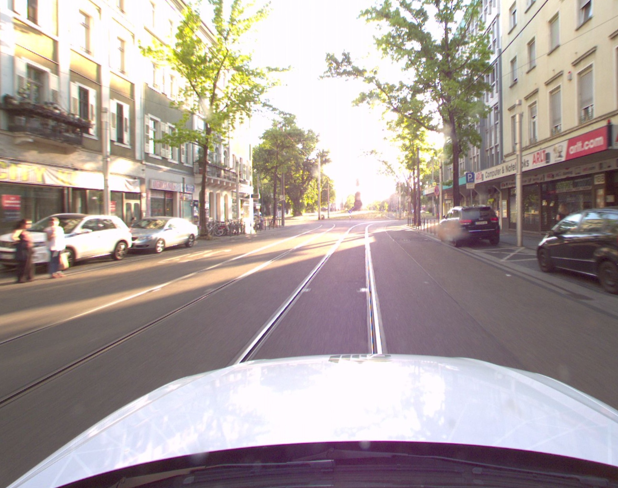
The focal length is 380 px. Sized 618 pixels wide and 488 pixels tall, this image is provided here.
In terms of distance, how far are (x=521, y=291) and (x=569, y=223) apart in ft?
8.00

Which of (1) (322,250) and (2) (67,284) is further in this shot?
(1) (322,250)

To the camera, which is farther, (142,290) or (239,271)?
(239,271)

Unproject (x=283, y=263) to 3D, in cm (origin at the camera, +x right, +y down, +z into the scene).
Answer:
(-69, 56, 1180)

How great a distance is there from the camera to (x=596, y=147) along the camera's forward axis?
36.6ft

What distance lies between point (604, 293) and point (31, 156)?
19.8 metres

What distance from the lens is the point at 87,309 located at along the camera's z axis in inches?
270

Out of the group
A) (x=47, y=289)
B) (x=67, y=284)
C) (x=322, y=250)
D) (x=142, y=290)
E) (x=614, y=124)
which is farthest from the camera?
(x=322, y=250)

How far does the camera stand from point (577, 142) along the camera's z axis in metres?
12.2

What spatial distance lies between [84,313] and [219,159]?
104ft

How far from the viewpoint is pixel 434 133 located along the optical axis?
2175 centimetres

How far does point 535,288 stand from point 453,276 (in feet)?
6.07

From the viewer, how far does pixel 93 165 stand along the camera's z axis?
20.0 metres

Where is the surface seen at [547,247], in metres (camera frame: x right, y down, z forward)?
(5.90, 0.09, 8.78)

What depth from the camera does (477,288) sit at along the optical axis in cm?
730

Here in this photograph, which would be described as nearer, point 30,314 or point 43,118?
point 30,314

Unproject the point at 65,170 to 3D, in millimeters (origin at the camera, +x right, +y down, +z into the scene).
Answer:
(-10650, -3315, 18152)

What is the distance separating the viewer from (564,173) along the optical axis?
16289 mm

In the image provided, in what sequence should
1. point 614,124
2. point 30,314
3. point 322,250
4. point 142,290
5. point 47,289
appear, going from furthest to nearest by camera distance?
1. point 322,250
2. point 614,124
3. point 47,289
4. point 142,290
5. point 30,314

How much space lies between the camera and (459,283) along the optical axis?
7871 mm

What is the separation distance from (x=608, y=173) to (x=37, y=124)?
925 inches

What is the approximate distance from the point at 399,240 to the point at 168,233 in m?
10.9

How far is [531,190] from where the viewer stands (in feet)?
76.6
